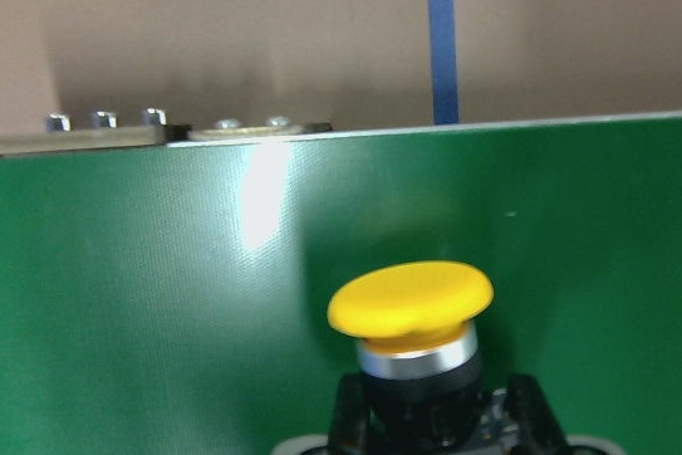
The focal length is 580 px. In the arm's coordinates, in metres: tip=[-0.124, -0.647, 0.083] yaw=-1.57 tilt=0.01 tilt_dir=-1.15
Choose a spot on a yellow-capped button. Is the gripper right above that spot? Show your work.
Yellow-capped button: pixel (411, 301)
Where the gripper would land: (446, 408)
Offset right in the picture ≈ -0.009 m
Offset up in the picture ≈ 0.034 m
Picture right, in the arm's axes = (cos(yaw), sin(yaw)) = (cos(-1.57), sin(-1.57)) = (0.001, -1.000)
Picture up, in the arm's axes = (-sin(yaw), cos(yaw)) = (1.000, 0.001)
Move = offset right × picture right + offset up × picture up = -0.009 × (0.001, -1.000) + 0.034 × (1.000, 0.001) = (0.034, 0.009) m
New position = tip + move = (-0.124, -0.647) + (0.034, 0.009) = (-0.090, -0.638) m
Distance to move = √(0.034² + 0.009²) = 0.035 m
Lined up (within 0.02 m)? 0.035 ≥ 0.02, so no
